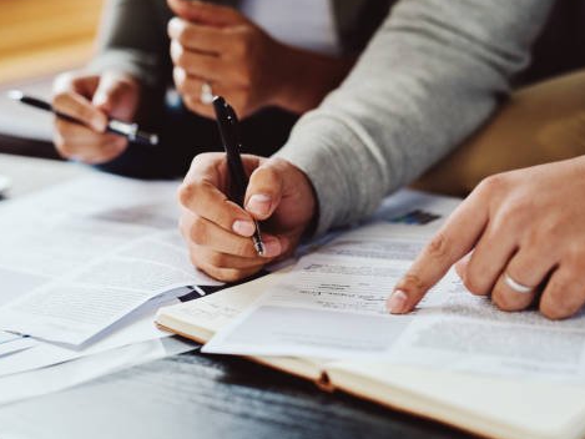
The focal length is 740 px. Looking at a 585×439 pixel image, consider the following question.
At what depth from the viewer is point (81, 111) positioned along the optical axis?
935 mm

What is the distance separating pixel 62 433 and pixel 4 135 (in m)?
1.15

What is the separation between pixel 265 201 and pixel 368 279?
4.3 inches

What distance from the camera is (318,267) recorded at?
2.17 feet

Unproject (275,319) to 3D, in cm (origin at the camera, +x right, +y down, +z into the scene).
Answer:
(-1, 7, 55)

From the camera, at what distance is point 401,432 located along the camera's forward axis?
43cm

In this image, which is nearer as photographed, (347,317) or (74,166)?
(347,317)

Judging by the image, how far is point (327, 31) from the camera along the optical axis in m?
1.23

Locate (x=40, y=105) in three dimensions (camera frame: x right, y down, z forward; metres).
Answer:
(-0.32, -0.15, 0.95)

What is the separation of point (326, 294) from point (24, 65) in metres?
2.16

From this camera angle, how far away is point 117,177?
1041 millimetres

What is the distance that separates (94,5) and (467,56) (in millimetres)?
2486

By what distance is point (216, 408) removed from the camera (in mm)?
475

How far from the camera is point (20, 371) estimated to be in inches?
21.1

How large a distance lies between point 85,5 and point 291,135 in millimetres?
2473

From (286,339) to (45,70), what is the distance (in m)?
1.87

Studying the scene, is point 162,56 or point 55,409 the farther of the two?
point 162,56

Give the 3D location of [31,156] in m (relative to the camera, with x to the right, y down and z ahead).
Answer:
(-0.51, -0.12, 1.46)

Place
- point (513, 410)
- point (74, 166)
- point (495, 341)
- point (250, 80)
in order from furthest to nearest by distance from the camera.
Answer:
point (74, 166) > point (250, 80) > point (495, 341) > point (513, 410)

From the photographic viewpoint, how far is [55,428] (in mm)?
464

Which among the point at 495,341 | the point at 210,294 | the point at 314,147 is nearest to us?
the point at 495,341

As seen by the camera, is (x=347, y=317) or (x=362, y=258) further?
(x=362, y=258)

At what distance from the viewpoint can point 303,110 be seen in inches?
39.4
